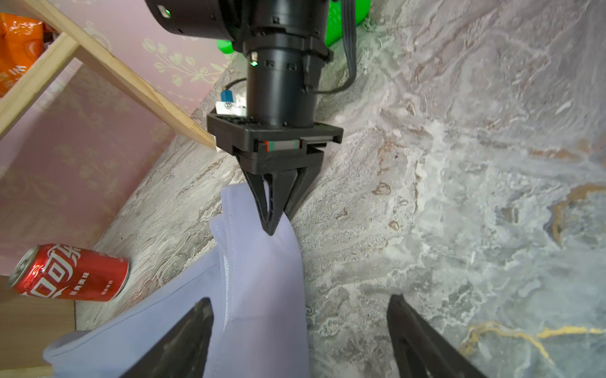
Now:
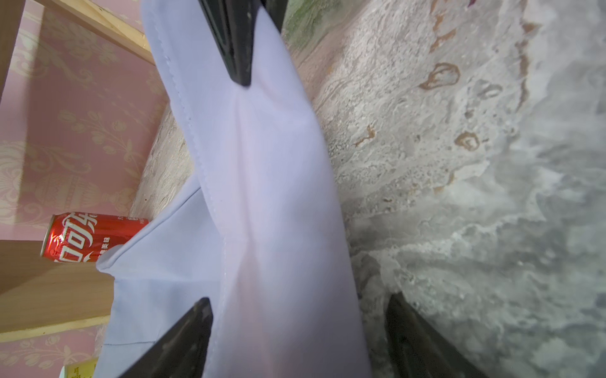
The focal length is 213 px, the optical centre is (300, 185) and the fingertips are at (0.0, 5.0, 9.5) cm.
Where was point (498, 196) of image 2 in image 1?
[407, 254]
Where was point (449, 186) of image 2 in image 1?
[385, 248]
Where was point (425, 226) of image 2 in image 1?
[374, 269]
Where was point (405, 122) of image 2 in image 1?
[364, 209]
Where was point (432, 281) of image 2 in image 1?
[377, 301]
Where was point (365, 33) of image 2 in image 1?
[343, 153]
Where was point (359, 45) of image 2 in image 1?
[339, 159]
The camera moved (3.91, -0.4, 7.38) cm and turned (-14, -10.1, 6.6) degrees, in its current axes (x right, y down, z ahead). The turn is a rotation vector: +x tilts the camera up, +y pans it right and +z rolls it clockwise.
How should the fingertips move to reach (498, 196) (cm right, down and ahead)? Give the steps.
In image 1: (407, 254)
Lens distortion: small
With the camera's turn undone = (407, 254) rotated by (14, 10.1, -6.6) degrees = (458, 189)
Parallax in x = 458 - 498 = -40 px
Pixels from centre = 458 - 300 = 158 px
Depth = (focal length · move right - pixels from centre · move ahead) / parallax = (213 · 3.91 - 158 · 7.38) / (-40) = (832.83 - 1166.04) / (-40) = -333.21 / (-40) = 8.3 cm
Right of the camera = (x - centre x) · depth / focal length = (498 - 300) · 8.3 / 213 = 7.7 cm
Down from the camera = (y - centre y) · depth / focal length = (196 - 185) · 8.3 / 213 = 0.4 cm
Offset = (right, down, depth) - fingertips = (7.7, 0.4, 8.3) - (0.0, 5.0, 9.5) = (7.7, -4.6, -1.2) cm
Between the fingers? no
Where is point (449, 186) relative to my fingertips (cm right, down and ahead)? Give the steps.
In image 1: (385, 248)
Lens distortion: small, but non-square pixels can throw off triangulation
Estimated depth ≈ 9.2 cm
Right of the camera = (x - centre x) · depth / focal length = (449 - 300) · 9.2 / 213 = 6.4 cm
Down from the camera = (y - centre y) · depth / focal length = (186 - 185) · 9.2 / 213 = 0.0 cm
Offset = (right, down, depth) - fingertips = (6.4, 0.0, 9.2) - (0.0, 5.0, 9.5) = (6.4, -5.0, -0.3) cm
Between the fingers? no
